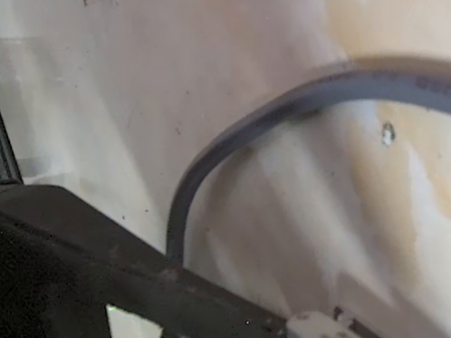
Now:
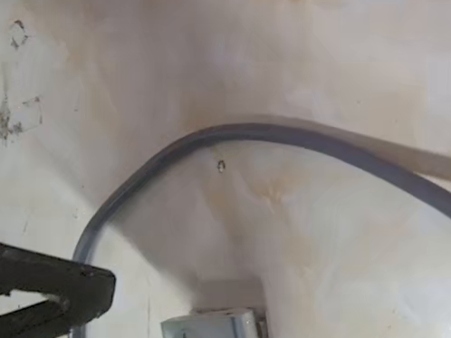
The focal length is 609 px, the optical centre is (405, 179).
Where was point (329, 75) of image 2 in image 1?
out of view
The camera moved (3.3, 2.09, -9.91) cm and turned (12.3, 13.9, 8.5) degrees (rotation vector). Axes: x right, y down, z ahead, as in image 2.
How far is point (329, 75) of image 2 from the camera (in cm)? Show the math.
Match in image 1: out of view, so can't triangulate
Depth by eye ~ 17.0 cm
